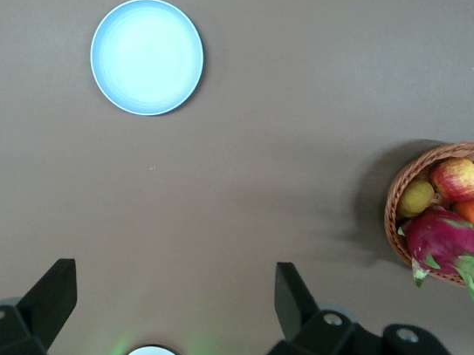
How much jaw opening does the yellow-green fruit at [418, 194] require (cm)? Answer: about 5.0cm
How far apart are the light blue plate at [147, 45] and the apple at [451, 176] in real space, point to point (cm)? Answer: about 56.3cm
